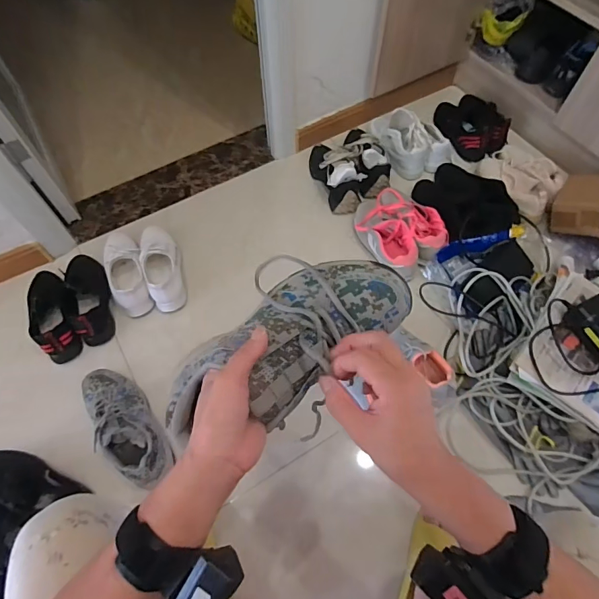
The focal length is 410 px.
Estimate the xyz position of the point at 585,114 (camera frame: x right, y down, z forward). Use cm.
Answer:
(75.1, -48.6, 106.6)

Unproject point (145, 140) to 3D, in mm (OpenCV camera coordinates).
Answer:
(-521, -537, 1367)

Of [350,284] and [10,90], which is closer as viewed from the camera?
[350,284]

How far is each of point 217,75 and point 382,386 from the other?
1.457 meters

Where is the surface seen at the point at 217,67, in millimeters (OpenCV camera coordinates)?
(-290, -823, 1439)

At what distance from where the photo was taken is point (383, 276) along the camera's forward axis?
377 millimetres

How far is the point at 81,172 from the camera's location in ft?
4.239

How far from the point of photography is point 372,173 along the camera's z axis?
113.1 cm

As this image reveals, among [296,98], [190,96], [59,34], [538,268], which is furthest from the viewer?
[59,34]

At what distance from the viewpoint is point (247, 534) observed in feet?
2.488

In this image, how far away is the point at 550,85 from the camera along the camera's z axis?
3.820 feet

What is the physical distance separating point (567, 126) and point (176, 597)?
136.3 cm

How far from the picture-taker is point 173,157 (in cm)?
135.7

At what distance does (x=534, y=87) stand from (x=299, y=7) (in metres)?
0.730

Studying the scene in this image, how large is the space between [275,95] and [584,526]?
109.1cm

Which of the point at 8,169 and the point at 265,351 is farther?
the point at 8,169

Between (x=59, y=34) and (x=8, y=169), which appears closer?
(x=8, y=169)

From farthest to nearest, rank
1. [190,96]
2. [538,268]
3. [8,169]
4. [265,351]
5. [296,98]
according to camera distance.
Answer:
[190,96] > [296,98] > [538,268] > [8,169] > [265,351]

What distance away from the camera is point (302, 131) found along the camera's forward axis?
4.015 feet

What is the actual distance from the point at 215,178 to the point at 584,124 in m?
1.030

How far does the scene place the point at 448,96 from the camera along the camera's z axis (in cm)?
134.8

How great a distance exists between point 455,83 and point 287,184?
2.228 ft

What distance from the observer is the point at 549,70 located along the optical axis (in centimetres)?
115.6
